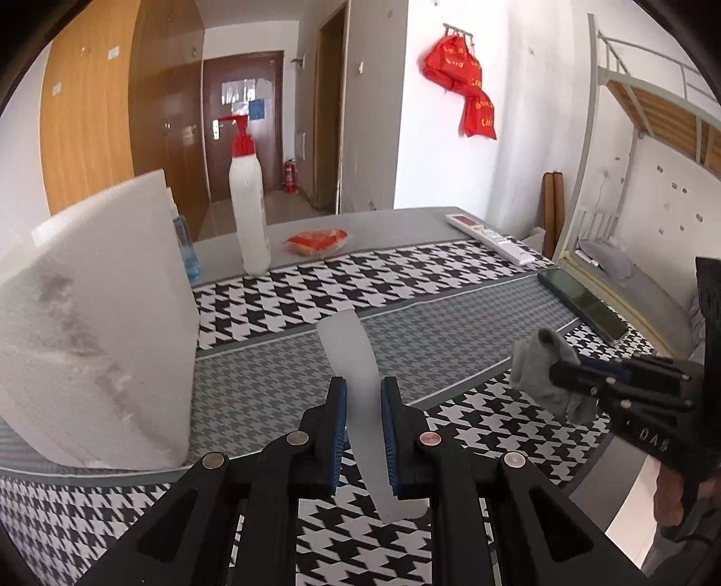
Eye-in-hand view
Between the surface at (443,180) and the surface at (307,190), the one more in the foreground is the surface at (443,180).
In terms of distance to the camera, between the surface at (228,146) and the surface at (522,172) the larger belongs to the surface at (228,146).
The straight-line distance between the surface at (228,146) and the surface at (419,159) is 2.87 m.
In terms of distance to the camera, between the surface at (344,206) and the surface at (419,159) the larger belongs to the surface at (344,206).
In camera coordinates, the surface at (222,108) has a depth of 2.43 m.
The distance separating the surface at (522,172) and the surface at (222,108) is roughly 3.40 m.
